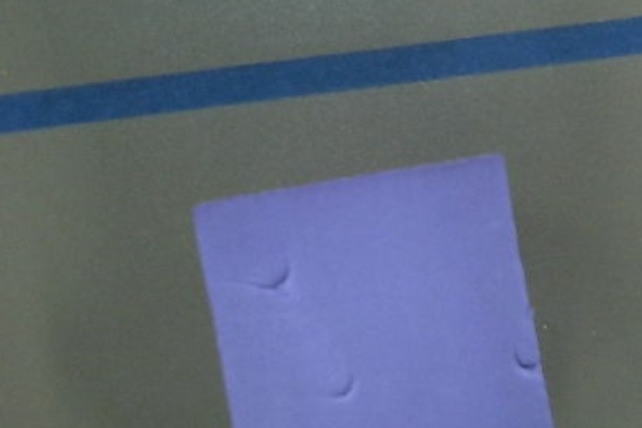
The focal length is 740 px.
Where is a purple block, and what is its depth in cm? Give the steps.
Pixel: (373, 314)
Endpoints: (221, 359), (527, 302)
Apparent span = sqrt((527 - 221)**2 + (359 - 302)**2) = 311 px
Actual span ~ 6.0 cm
Distance = focal length * actual span / apparent span = 740 * 6.0 / 311 = 14.3 cm
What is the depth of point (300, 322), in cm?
14.3
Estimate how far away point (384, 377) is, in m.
0.14
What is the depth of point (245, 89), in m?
0.20
